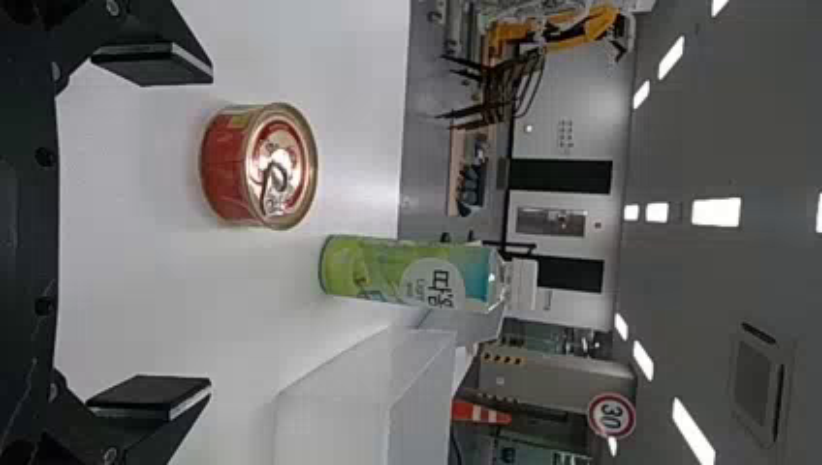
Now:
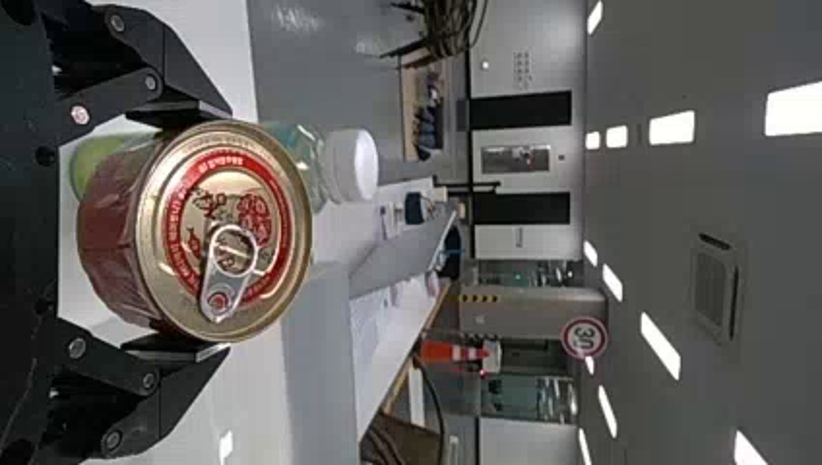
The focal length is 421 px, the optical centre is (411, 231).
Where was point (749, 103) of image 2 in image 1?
[800, 198]
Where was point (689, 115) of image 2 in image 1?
[735, 200]
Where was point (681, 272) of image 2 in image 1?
[719, 360]
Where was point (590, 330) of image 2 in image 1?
[618, 409]
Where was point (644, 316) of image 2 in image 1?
[676, 402]
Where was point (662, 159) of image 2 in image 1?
[704, 241]
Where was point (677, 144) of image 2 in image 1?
[721, 227]
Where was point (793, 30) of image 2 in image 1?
out of view
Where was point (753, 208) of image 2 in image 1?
[801, 304]
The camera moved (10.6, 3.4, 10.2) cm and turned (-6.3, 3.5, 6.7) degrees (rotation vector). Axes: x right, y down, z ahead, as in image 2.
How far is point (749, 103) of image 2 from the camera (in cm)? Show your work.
Same point in image 1: (800, 198)
Lens distortion: small
Corrected for the turn = (800, 198) rotated by (6.3, -3.5, -6.7) degrees = (753, 111)
Shift in y = 111 − 103 = 8 px, too small to triangulate
Depth by eye ≈ 298.0 cm
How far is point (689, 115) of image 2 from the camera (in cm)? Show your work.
Same point in image 1: (735, 200)
Lens distortion: small
Corrected for the turn = (735, 200) rotated by (6.3, -3.5, -6.7) degrees = (693, 120)
Shift in y = 120 − 115 = 5 px, too small to triangulate
Depth by eye ≈ 386.0 cm
